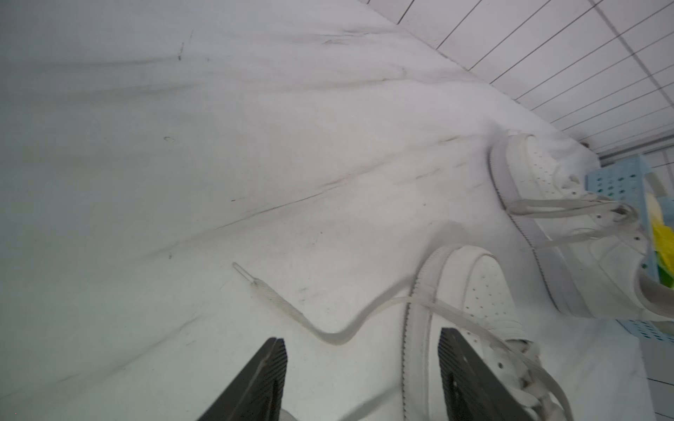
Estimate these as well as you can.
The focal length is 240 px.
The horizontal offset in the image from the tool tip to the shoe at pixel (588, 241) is 11.4 inches to the right.
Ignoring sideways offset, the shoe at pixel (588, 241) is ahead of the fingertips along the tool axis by 6.9 inches.
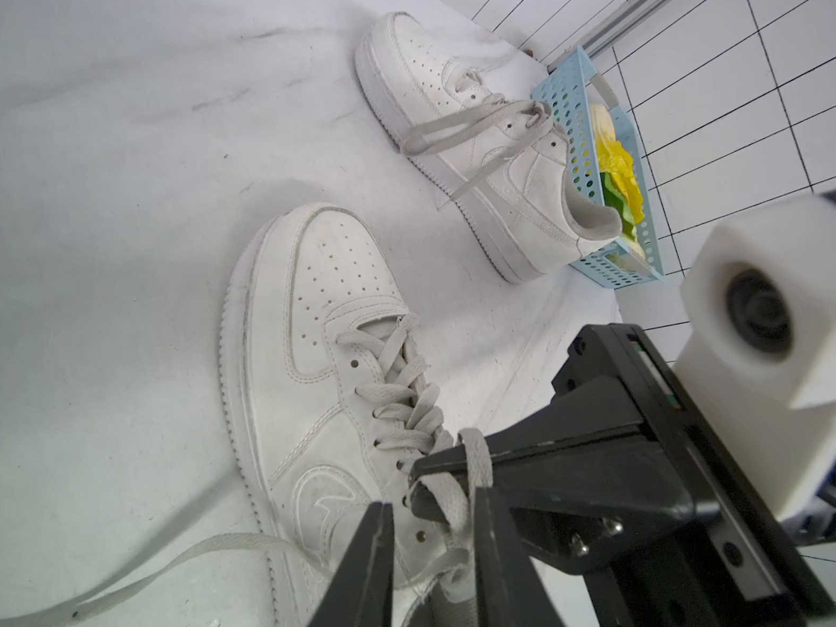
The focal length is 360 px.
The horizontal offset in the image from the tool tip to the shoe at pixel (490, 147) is 2.6 inches to the right.
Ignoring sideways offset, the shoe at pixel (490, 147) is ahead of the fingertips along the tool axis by 10.7 inches.
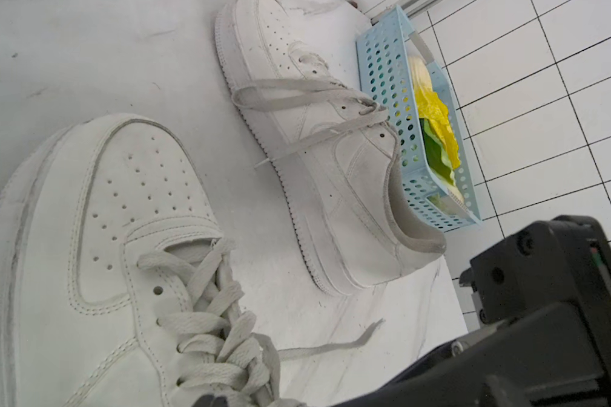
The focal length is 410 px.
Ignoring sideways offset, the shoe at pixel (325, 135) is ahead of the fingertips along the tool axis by 9.5 inches.
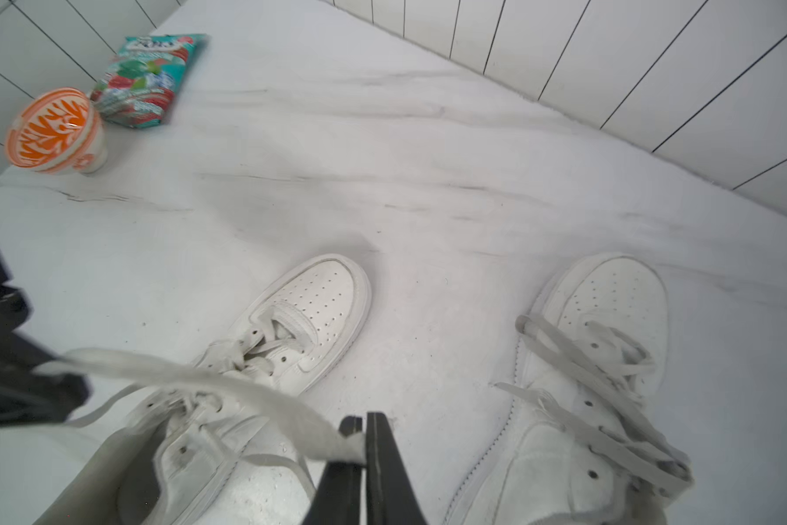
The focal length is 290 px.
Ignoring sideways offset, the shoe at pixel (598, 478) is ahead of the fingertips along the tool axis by 1.4 inches.
